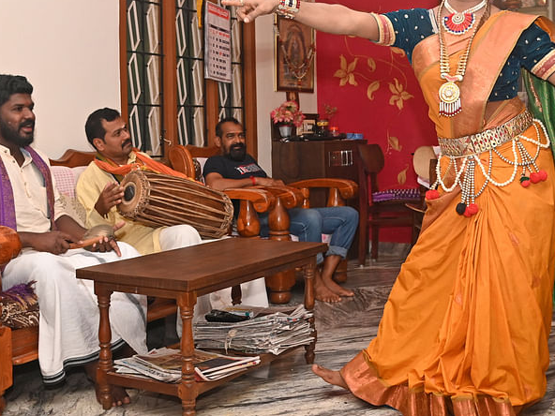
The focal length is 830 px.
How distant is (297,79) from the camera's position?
6.57 m

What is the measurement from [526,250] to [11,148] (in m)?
2.19

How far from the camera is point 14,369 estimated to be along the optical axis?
3509mm

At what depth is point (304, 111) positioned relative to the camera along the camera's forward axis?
6.75 metres

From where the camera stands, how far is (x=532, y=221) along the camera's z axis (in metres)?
2.70

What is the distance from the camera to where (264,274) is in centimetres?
320

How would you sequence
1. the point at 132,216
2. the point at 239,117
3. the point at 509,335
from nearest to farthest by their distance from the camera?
the point at 509,335
the point at 132,216
the point at 239,117

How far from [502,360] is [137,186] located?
1789 mm

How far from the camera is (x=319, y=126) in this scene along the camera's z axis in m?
6.34

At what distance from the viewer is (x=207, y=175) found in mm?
4848

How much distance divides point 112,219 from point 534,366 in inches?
85.9

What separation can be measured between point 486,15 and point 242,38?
11.1ft

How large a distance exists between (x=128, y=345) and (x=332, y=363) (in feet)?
2.86

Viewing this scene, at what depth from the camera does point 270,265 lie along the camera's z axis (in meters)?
3.21

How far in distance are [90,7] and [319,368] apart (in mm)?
2586

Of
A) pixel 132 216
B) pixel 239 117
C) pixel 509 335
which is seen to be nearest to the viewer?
pixel 509 335

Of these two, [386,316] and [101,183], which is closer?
[386,316]

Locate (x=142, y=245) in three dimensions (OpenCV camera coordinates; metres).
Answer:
(-0.64, 0.17, 3.95)

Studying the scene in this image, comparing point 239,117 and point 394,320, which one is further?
point 239,117

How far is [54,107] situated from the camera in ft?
14.2

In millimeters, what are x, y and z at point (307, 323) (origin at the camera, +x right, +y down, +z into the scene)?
(126, 486, 3550)

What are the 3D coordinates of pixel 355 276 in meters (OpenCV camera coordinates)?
(0.53, 0.46, 5.67)

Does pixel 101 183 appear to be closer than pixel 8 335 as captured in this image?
No
